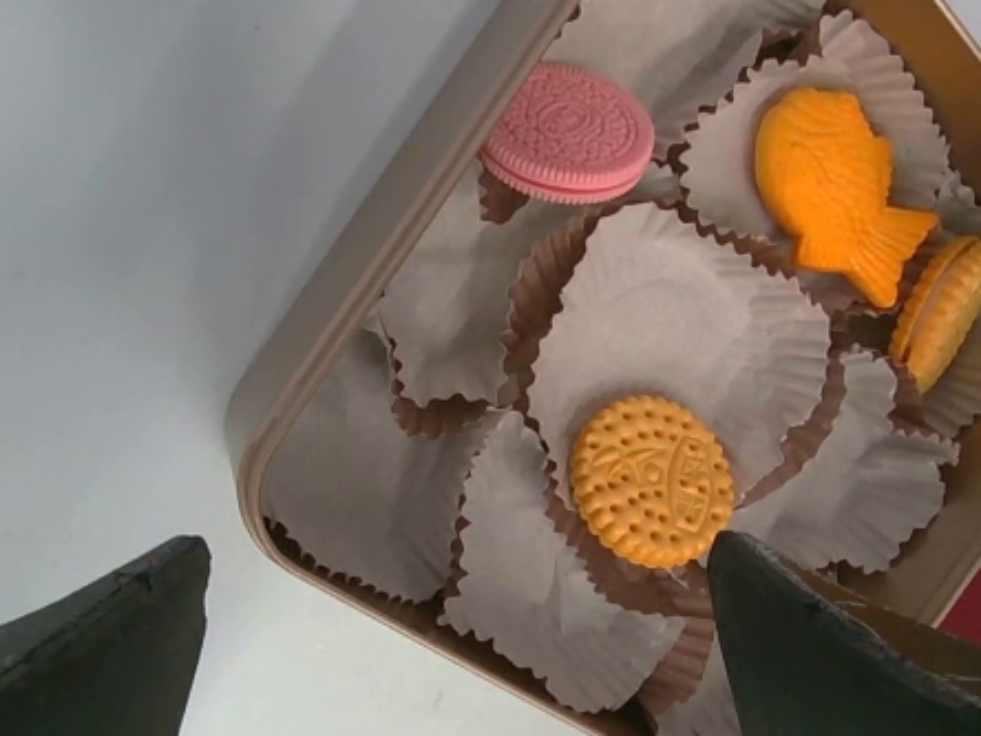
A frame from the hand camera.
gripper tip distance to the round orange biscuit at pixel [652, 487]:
10 centimetres
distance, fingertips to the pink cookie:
11 centimetres
